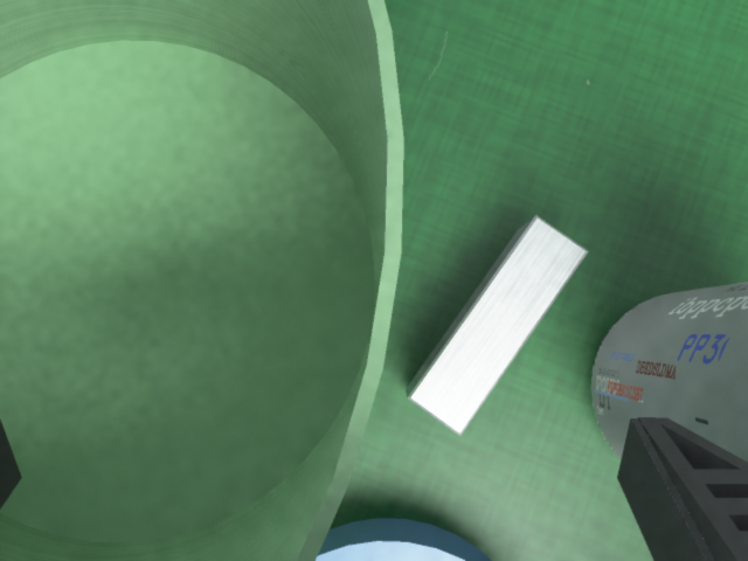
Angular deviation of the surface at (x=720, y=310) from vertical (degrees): 0°
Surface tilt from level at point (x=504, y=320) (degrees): 0°
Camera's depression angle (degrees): 85°
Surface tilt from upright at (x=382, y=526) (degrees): 0°
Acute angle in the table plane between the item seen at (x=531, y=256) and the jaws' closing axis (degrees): 54°
